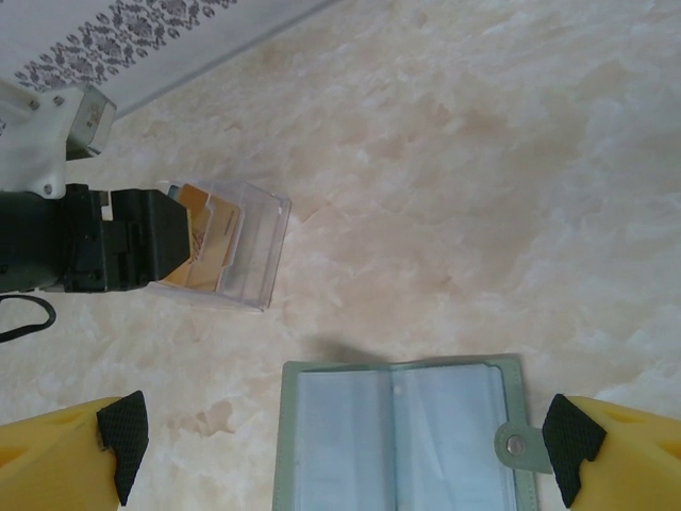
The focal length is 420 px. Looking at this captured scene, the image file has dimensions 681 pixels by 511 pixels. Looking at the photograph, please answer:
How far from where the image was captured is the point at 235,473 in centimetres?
32.4

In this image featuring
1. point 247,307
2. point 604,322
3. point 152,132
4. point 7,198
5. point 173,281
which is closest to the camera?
point 7,198

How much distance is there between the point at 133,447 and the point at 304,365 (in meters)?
0.20

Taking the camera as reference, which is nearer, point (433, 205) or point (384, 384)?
point (384, 384)

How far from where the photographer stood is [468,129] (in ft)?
1.07

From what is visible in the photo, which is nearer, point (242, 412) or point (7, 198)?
point (7, 198)

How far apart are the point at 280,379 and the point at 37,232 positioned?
19.4 cm

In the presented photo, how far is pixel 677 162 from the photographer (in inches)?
9.89

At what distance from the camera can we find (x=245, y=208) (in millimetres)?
416

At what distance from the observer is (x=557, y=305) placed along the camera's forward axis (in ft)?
0.84

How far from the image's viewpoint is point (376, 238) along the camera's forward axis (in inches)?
13.17

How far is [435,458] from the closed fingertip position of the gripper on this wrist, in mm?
187

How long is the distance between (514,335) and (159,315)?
13.31 inches

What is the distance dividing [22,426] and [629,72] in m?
0.36

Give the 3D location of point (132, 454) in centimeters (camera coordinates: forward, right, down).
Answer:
(8.9, -4.5, 4.2)

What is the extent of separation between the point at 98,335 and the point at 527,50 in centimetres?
50.5

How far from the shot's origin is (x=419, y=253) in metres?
0.31

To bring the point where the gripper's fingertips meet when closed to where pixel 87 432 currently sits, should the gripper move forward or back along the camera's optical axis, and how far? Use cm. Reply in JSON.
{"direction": "back", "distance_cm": 1.8}

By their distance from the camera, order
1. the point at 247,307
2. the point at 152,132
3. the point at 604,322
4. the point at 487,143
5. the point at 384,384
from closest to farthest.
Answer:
the point at 604,322 < the point at 384,384 < the point at 487,143 < the point at 247,307 < the point at 152,132

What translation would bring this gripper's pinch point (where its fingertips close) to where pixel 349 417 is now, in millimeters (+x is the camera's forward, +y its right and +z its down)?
(177, 5, 67)

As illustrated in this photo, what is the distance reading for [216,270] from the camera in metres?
0.36

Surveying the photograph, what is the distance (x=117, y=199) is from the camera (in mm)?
264

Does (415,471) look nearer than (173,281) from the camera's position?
Yes

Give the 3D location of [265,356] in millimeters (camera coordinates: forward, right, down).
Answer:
(347, -62, 80)

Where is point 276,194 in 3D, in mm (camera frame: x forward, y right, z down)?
(405, -62, -63)

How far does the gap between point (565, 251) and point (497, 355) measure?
0.258 feet

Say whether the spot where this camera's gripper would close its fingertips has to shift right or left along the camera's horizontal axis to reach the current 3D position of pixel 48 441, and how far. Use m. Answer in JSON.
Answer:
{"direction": "left", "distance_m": 0.049}
